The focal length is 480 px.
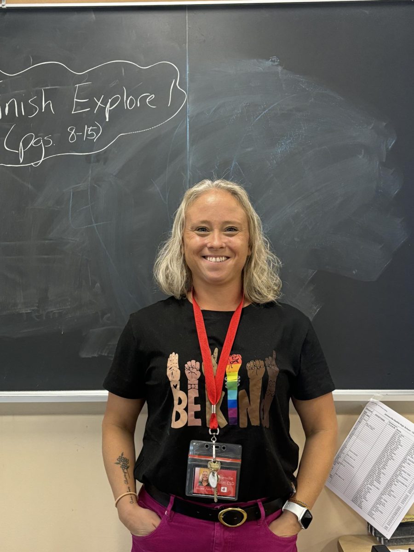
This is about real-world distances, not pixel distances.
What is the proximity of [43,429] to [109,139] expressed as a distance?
1.13 metres

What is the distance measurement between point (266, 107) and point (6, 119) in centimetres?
94

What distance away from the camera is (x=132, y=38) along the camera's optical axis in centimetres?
171

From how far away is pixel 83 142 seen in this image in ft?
5.66

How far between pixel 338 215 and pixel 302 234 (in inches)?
5.8

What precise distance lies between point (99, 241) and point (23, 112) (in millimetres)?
539

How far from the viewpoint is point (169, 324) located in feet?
4.69

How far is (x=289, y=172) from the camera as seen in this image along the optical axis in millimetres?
1731

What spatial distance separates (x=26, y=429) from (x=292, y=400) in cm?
104

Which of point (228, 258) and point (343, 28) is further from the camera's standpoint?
point (343, 28)

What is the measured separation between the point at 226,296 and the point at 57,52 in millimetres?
1075

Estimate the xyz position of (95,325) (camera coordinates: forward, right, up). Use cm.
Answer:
(174, -41, -18)

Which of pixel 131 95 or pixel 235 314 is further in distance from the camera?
pixel 131 95

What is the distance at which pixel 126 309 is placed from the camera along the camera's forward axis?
5.71 feet

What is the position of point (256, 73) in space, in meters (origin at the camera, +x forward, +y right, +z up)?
(1.72, 0.18, 0.73)

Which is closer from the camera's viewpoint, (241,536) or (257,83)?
(241,536)

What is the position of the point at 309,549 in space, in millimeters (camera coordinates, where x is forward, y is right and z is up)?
(1887, 404, -1078)

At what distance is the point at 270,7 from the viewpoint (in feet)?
5.62

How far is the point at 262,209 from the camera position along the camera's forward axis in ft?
5.68

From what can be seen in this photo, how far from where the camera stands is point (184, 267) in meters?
1.52

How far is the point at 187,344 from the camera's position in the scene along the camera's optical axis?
4.56 ft
